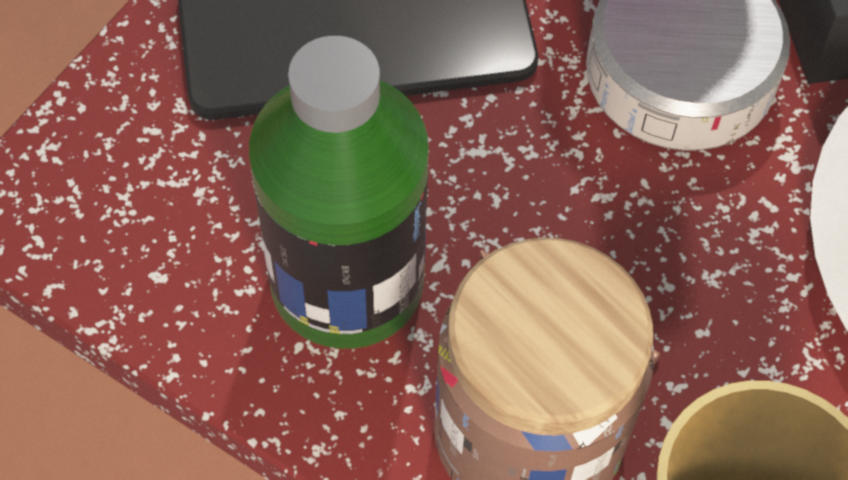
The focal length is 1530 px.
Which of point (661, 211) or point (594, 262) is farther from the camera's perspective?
point (661, 211)

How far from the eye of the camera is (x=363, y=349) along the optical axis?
624 millimetres

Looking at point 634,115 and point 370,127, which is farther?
point 634,115

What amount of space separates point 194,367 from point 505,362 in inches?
6.33

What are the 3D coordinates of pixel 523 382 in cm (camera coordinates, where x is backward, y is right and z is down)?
(-50.9, 3.3, 4.7)

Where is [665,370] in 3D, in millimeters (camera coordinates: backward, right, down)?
(-622, 98, 53)

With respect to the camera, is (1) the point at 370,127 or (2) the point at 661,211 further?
(2) the point at 661,211

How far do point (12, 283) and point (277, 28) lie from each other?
0.16m

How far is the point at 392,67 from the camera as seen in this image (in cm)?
68.0

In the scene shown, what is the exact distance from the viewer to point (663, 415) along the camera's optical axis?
0.61 meters

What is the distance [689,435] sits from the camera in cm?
51.5

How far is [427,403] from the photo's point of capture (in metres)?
0.61

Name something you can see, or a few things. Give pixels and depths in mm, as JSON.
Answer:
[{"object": "can", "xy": [687, 67], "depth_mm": 650}, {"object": "jar", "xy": [542, 365], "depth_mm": 512}]

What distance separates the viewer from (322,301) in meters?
0.59

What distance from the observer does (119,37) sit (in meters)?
0.69

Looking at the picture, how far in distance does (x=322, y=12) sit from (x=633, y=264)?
0.18 metres

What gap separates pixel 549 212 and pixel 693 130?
0.07 m

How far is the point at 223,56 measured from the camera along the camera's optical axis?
68.1 centimetres
